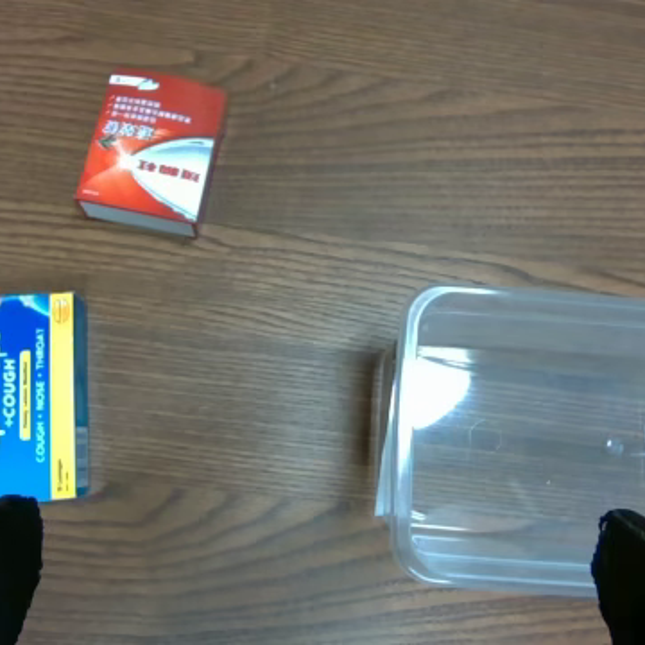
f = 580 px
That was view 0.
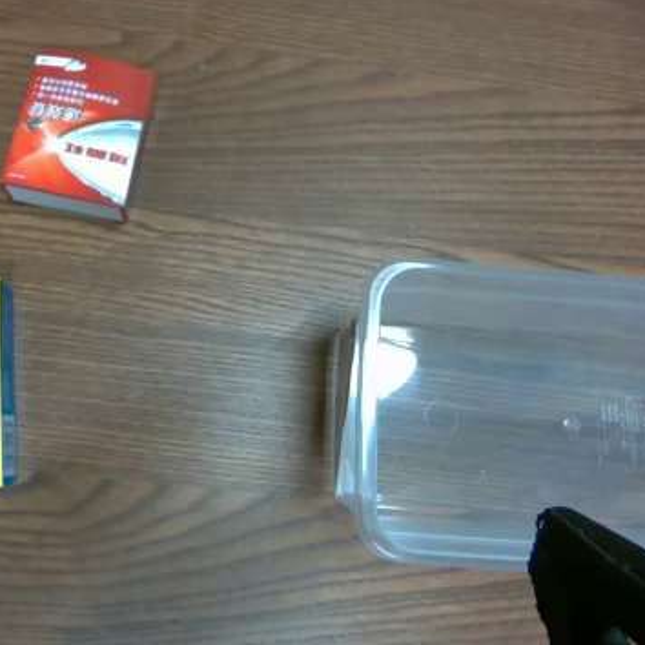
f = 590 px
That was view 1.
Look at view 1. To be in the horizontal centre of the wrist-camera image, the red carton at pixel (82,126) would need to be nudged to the right.
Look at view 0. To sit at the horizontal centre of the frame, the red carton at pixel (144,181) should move right.
